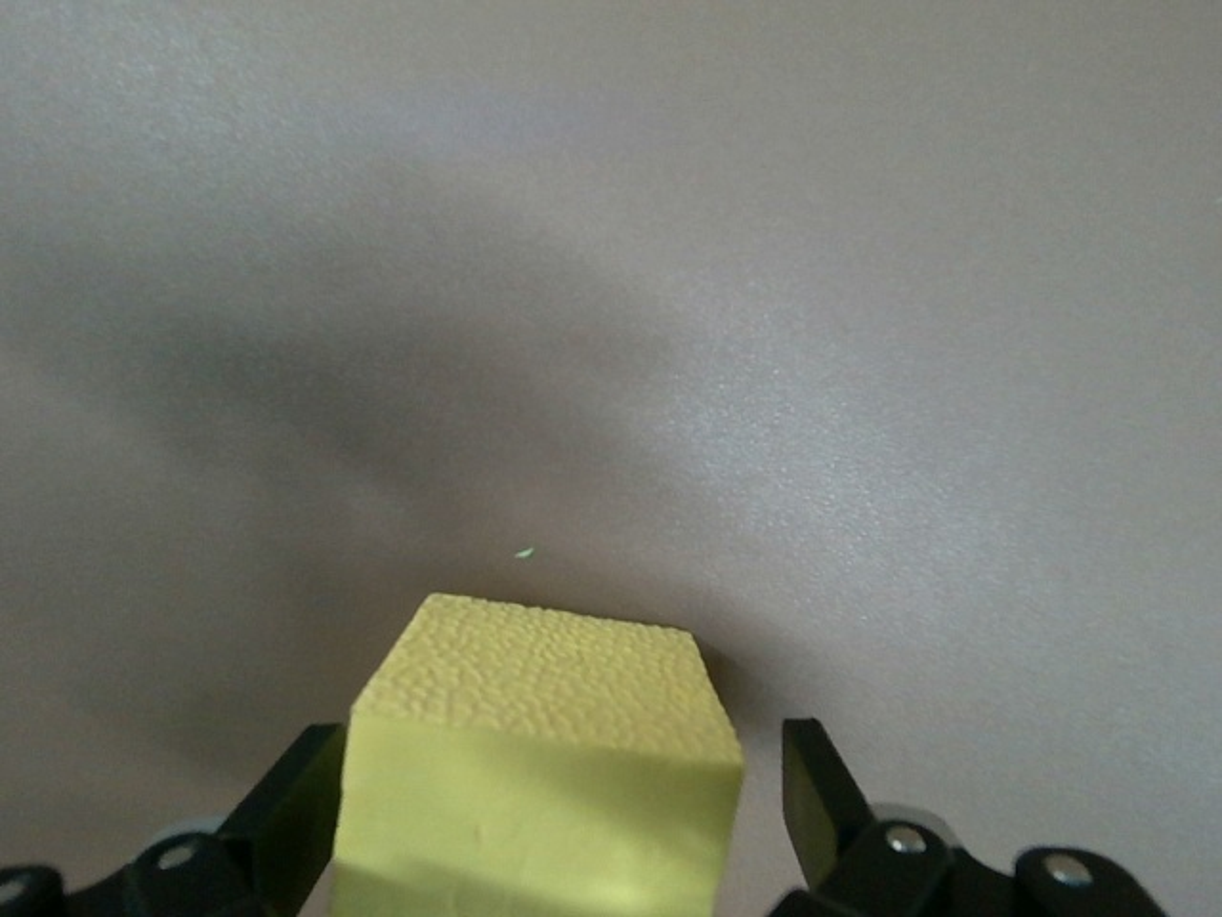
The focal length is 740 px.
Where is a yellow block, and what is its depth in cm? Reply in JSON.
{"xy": [545, 759], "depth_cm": 10.6}
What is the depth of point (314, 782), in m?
0.132
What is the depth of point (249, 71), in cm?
14.9
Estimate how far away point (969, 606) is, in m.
0.164
